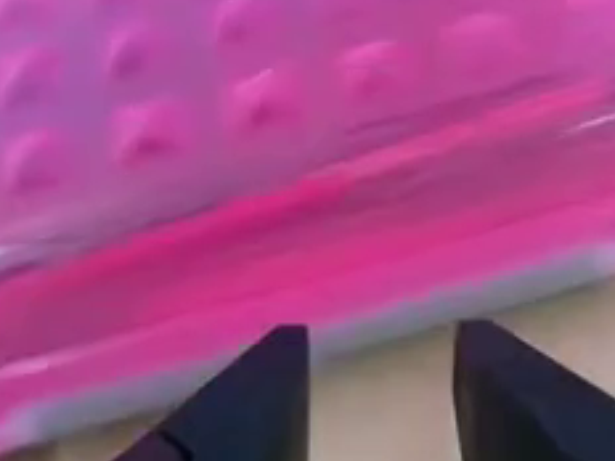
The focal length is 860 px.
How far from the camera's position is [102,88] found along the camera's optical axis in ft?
0.42

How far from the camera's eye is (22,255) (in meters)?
0.12

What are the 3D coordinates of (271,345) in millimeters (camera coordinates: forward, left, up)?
(96, 4, -13)

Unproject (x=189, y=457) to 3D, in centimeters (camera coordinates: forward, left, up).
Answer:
(7.0, 1.0, -1.8)

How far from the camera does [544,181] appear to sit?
12.7 cm

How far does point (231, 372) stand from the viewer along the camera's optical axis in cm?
8.9

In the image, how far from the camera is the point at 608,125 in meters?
0.12

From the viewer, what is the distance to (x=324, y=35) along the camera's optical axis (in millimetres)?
129

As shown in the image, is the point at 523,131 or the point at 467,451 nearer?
the point at 467,451

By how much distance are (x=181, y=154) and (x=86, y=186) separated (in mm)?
14

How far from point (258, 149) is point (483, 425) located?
5.0 centimetres

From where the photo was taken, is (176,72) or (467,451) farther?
(176,72)

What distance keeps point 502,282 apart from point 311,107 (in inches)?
1.67

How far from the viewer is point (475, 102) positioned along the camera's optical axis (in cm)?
12.1

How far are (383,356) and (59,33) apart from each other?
0.09 metres

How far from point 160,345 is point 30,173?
0.03 metres

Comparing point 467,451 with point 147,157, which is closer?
point 467,451

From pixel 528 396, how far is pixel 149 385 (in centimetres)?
7.1

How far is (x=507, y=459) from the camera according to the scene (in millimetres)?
85

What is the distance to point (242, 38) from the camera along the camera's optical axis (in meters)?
0.13

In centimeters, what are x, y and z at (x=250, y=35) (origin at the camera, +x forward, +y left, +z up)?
(13.0, 0.9, 3.0)
